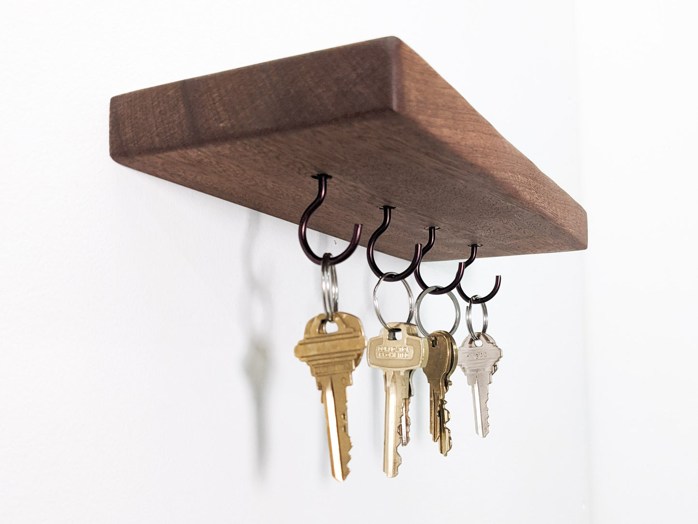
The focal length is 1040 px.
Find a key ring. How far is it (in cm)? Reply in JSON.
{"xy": [329, 287], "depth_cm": 32.4}
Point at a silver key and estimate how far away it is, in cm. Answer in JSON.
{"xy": [397, 384], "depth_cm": 35.5}
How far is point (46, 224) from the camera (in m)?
0.298
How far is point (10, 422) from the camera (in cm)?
28.7
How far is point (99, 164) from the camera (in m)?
0.314
